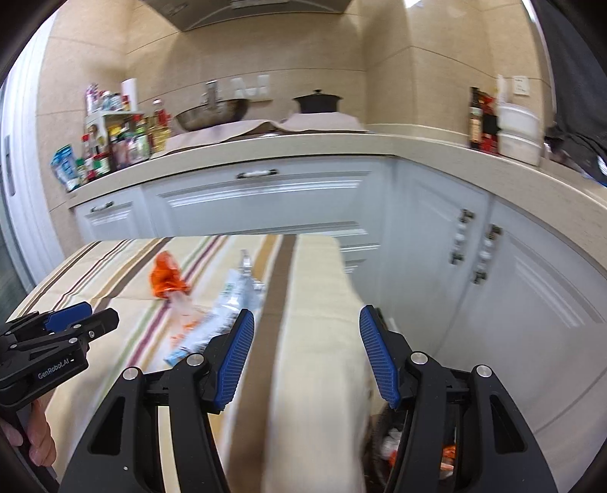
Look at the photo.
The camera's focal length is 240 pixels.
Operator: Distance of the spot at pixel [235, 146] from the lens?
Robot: About 585 millimeters.
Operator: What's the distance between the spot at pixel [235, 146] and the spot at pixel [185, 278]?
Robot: Looks like 413 millimeters.
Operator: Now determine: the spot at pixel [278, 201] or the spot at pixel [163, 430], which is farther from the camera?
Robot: The spot at pixel [278, 201], I'd say.
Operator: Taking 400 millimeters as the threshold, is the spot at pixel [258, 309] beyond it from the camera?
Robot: no
